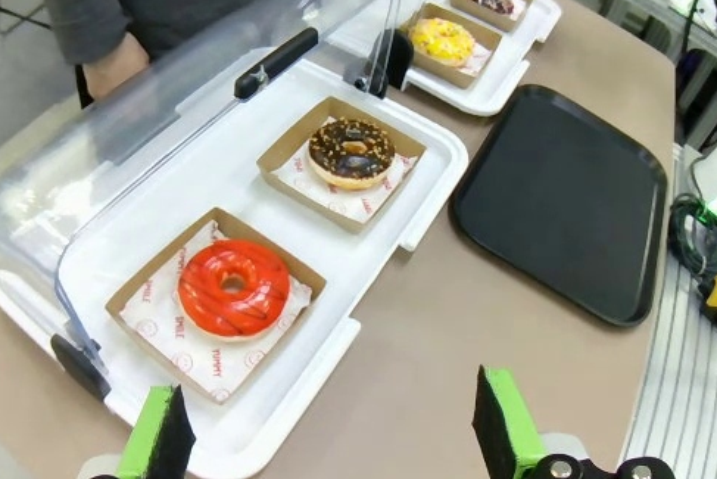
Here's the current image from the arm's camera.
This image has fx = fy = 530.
the donut at 234,283 to the black tray at 558,195 straight line:
41.4 cm.
the donut at 234,283/the black tray at 558,195 farther from lens:
The black tray.
width (the donut at 234,283):
8.8 cm.
